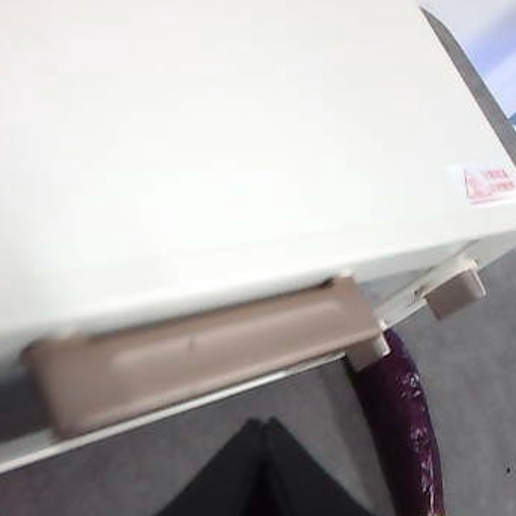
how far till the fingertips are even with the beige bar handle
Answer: Around 8.9 cm to go.
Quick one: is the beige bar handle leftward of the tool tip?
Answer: yes
